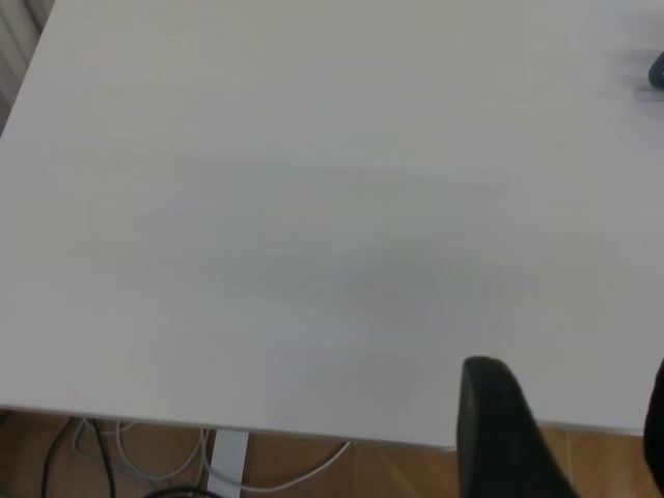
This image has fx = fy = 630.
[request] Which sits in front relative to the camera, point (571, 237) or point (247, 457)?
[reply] Point (571, 237)
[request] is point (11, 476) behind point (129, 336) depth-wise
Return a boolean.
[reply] True
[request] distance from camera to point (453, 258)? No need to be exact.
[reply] 50 cm
